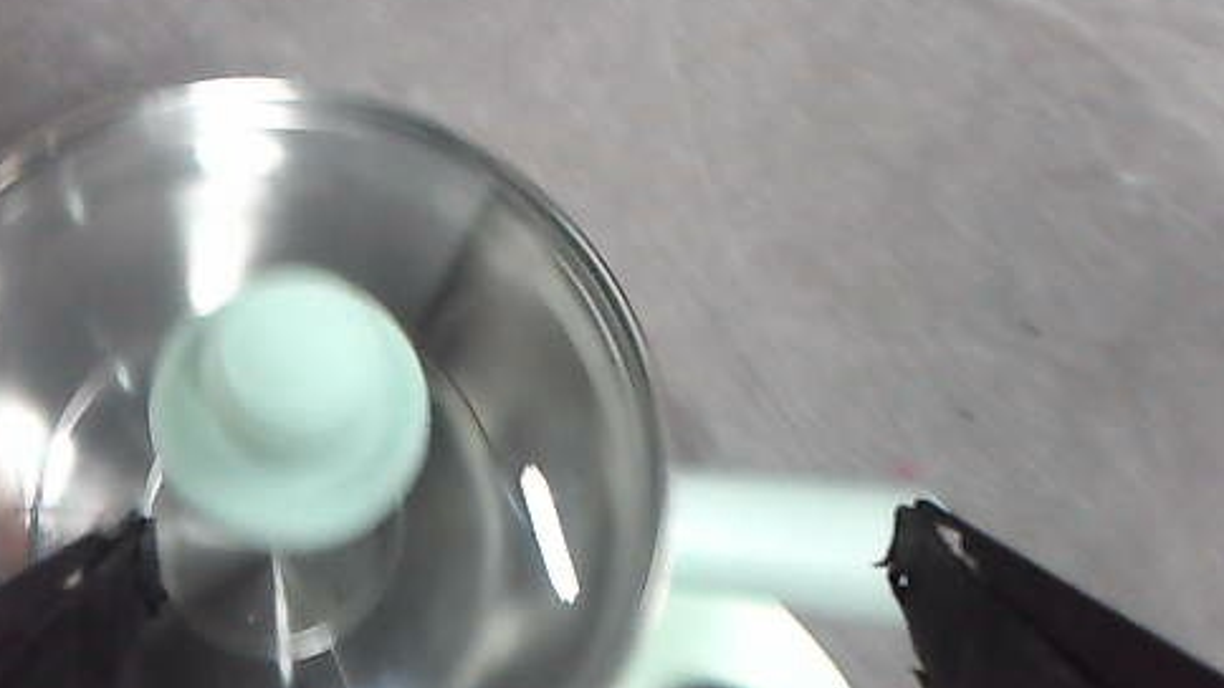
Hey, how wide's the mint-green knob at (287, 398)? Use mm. about 47 mm
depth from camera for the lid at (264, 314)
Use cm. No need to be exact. about 19 cm
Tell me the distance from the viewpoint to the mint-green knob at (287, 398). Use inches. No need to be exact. about 7 in
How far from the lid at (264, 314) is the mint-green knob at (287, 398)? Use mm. about 15 mm
